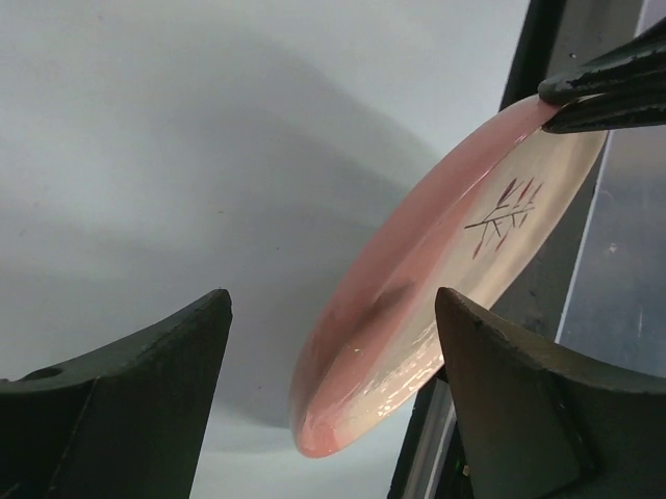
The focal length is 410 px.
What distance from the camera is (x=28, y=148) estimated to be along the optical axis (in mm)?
155

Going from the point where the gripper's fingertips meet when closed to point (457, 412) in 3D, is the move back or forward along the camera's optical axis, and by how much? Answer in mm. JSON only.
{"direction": "back", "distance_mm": 27}

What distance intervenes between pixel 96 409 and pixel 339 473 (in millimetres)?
223

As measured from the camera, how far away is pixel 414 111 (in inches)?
10.29

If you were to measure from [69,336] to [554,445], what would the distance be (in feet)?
0.59

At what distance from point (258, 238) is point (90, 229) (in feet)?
0.25

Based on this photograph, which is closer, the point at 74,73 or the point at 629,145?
the point at 74,73

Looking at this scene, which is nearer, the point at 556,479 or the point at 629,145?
the point at 556,479

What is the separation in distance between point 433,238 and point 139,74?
146 millimetres

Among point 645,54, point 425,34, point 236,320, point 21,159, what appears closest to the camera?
point 645,54

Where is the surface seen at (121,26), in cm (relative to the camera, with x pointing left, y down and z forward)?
(9.0, -9.5, 16.8)

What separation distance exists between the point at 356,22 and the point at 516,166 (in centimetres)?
14.1

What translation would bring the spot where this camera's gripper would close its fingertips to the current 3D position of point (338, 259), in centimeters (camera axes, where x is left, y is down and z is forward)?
(-0.3, -1.4, 8.7)

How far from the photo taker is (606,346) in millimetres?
437

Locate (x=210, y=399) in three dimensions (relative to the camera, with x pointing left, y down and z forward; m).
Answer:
(0.040, 0.046, 0.127)

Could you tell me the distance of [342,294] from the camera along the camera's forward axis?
11.6 centimetres

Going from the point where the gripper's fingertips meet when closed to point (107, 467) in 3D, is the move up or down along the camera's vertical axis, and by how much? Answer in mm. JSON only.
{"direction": "down", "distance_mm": 20}

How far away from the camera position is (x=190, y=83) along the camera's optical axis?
0.18 meters

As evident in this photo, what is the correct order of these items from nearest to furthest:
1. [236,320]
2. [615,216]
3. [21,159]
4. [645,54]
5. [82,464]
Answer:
[82,464] < [645,54] < [21,159] < [236,320] < [615,216]

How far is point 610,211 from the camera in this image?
0.42 metres

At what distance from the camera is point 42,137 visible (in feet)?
0.52

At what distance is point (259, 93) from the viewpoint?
204mm

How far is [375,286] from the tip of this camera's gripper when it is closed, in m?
0.04

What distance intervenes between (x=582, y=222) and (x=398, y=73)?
0.835 ft

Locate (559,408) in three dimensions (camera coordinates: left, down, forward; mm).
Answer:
(-36, 25, 66)

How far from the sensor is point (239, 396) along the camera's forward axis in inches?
8.36
